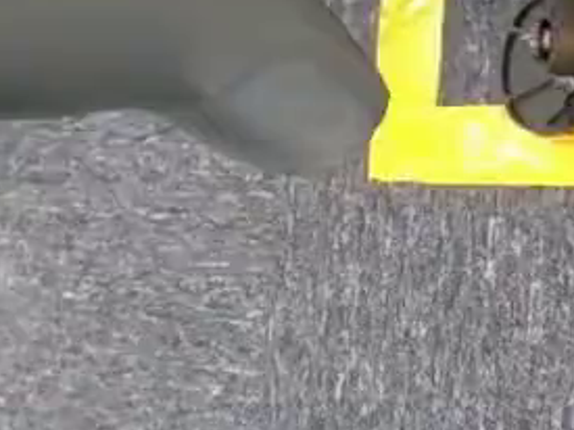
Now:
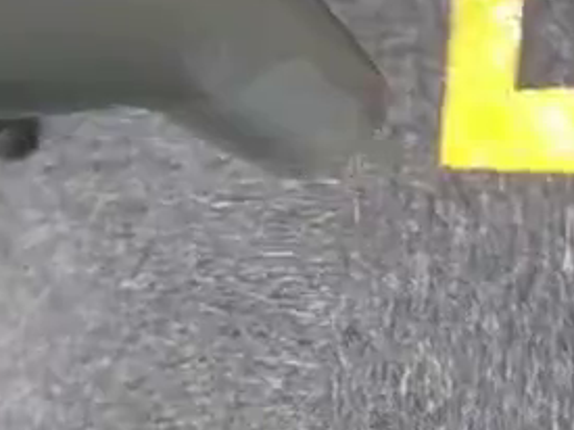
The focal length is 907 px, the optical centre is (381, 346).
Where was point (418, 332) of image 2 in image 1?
[351, 339]
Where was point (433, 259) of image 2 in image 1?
[363, 269]
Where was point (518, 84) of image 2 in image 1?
[440, 101]
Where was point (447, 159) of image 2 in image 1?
[375, 173]
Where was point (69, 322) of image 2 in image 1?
[12, 333]
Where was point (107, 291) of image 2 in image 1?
[49, 302]
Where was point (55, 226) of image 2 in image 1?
out of view
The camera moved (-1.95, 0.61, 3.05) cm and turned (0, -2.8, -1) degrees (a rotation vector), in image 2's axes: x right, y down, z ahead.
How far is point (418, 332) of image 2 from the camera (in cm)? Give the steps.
Same point in image 1: (351, 339)
Lens distortion: small
Without the rotation = (351, 339) rotated by (0, 2.8, 1) degrees = (395, 339)
Parallax in x = 395 - 418 = -23 px
Pixels from centre = 395 - 381 = 14 px
Depth = (focal length * move right - pixels from centre * move ahead) / parallax = (907 * (-1.95) - 14 * 3.05) / (-23) = (-1768.65 - 42.7) / (-23) = -1811.35 / (-23) = 78.8 cm
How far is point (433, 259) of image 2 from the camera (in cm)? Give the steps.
Same point in image 1: (363, 269)
Lens distortion: small
Without the rotation = (363, 269) rotated by (0, 2.8, 1) degrees = (409, 269)
Parallax in x = 409 - 433 = -24 px
Pixels from centre = 409 - 381 = 28 px
Depth = (focal length * move right - pixels from centre * move ahead) / parallax = (907 * (-1.95) - 28 * 3.05) / (-24) = (-1768.65 - 85.4) / (-24) = -1854.05 / (-24) = 77.3 cm
